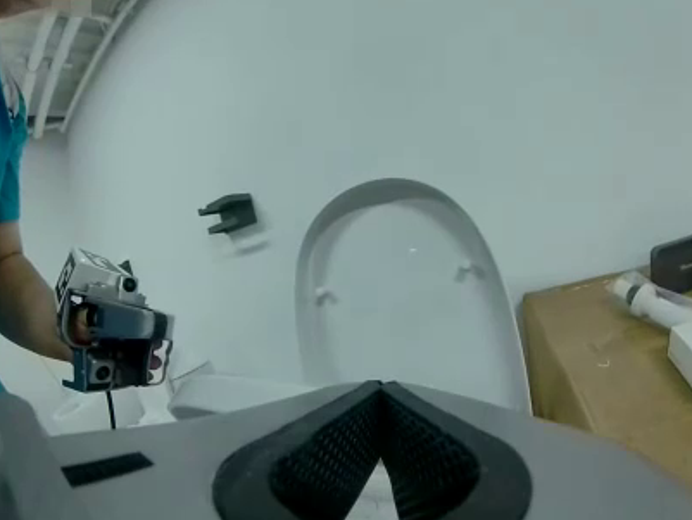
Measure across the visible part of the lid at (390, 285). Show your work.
Actual span ≈ 36.5 cm
Endpoints: (295, 273), (507, 300)
Span in the image = √((507 − 295)² + (300 − 273)²) = 214 px
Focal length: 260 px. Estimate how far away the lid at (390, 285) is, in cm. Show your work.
Depth = focal length × actual span / span in the image = 260 × 36.5 / 214 = 44.3 cm
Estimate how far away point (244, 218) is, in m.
0.793
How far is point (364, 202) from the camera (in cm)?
44.8
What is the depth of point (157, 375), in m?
0.225
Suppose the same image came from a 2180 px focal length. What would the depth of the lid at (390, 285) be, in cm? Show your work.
Depth = focal length × actual span / span in the image = 2180 × 36.5 / 214 = 371.8 cm
